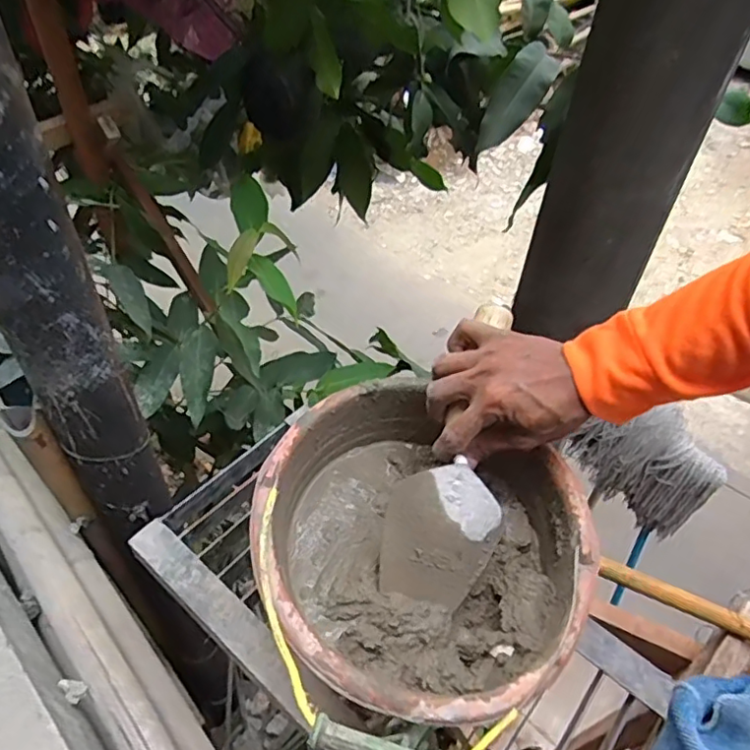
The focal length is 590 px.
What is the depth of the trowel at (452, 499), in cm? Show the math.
Opposite edges: (508, 311), (412, 600)
True size ≈ 24.9 cm
Size in the image = √((508 − 412)² + (600 − 311)²) = 305 px
Depth = focal length × true size ÷ size in the image = 590 × 24.9 ÷ 305 = 48.2 cm
